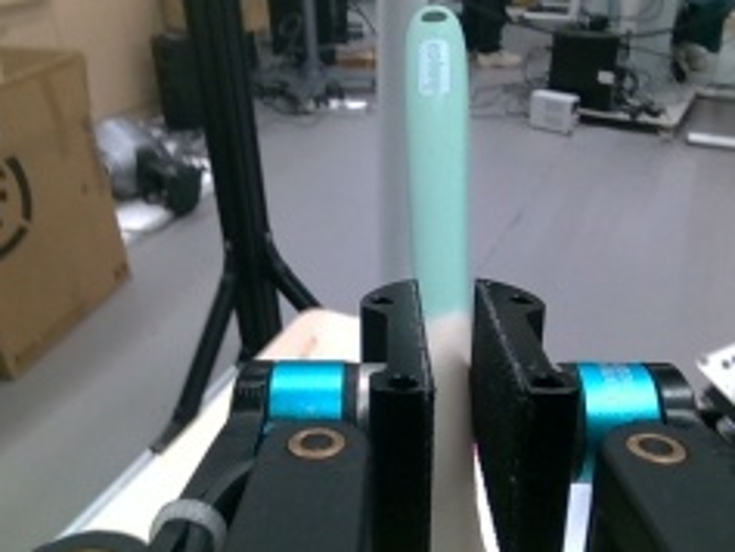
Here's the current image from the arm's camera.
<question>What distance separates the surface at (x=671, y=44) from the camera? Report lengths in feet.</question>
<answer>11.3 feet</answer>
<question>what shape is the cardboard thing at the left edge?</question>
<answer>Boxy, with flat sides</answer>
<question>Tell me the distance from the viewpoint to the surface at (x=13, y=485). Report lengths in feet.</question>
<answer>4.5 feet</answer>
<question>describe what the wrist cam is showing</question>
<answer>A black gripper with blue parts is in front of an upright mint-green handle, with a grey-floored room, a cardboard box and assorted equipment behind.</answer>
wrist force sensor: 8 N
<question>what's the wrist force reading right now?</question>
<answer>The wrist force sensor reads 8 N.</answer>
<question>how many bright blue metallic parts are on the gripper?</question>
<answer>There are two bright blue parts on the gripper.</answer>
